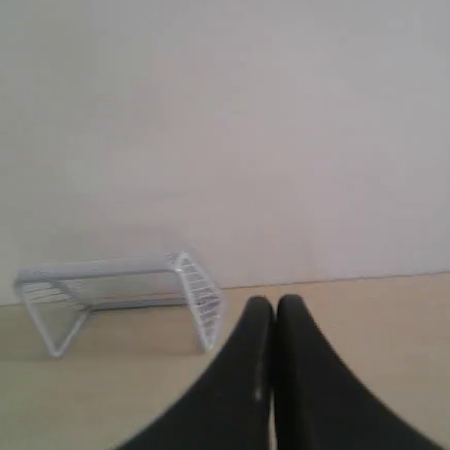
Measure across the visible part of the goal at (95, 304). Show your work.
Physical span ≈ 23.2 cm
Edges: (26, 307), (221, 299)
Apparent span = sqrt((221 - 26)^2 + (307 - 299)^2) = 195 px
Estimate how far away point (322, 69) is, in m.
0.53
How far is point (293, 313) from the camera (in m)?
0.11
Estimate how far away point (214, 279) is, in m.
0.70
